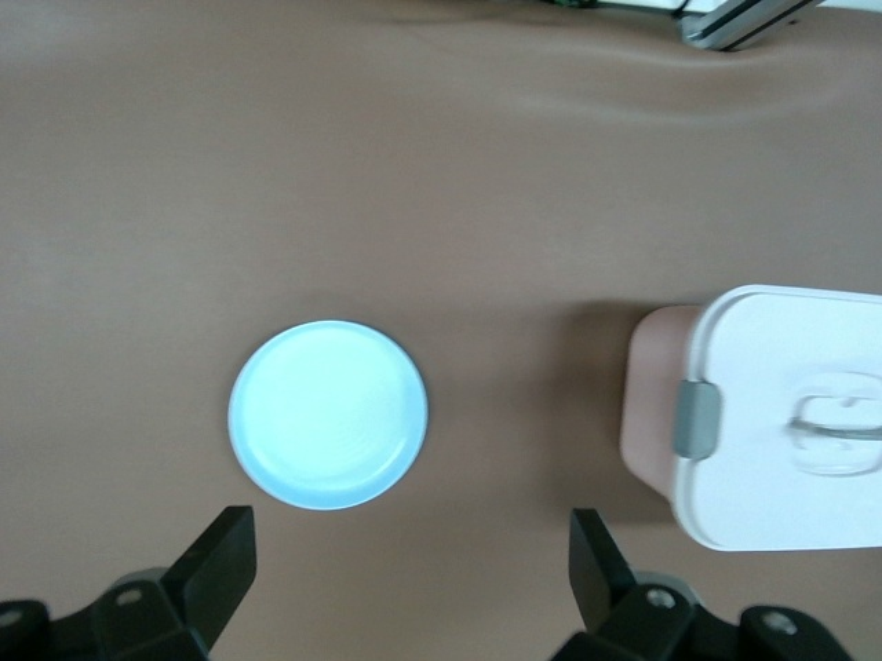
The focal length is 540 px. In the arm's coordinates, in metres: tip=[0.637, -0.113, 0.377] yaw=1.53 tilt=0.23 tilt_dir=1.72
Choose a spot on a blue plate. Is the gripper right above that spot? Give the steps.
Blue plate: at (328, 406)
Spot straight below the gripper: (349, 385)
Error right in the image ≈ -0.020 m
Error up in the image ≈ -0.021 m
Image right, in the arm's axes = (cos(yaw), sin(yaw)) = (cos(1.53), sin(1.53)) = (0.041, 0.999)
Image up, in the arm's axes = (-sin(yaw), cos(yaw)) = (-0.999, 0.041)
Move = error right * image right + error up * image up = -0.020 * (0.041, 0.999) + (-0.021) * (-0.999, 0.041) = (0.020, -0.021) m
New position = tip + move = (0.637, -0.113) + (0.020, -0.021) = (0.657, -0.134) m
Length of the move = sqrt(0.020^2 + (-0.021)^2) = 0.029 m
Lined up (within 0.02 m)? 0.029 >= 0.02, so no
